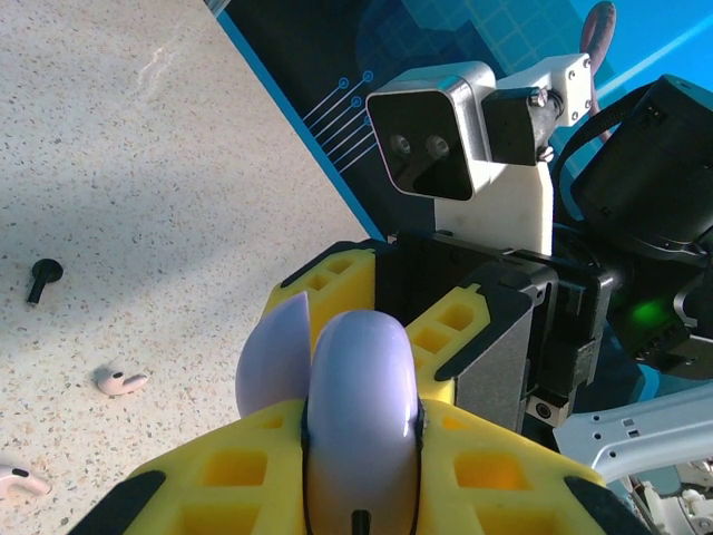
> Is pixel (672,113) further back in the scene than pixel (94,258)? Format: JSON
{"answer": false}
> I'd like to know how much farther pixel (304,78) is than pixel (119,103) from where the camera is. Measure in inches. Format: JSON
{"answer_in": 12.4}
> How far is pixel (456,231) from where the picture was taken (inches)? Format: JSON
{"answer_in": 7.3}
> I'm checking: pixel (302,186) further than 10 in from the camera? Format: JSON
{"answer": true}
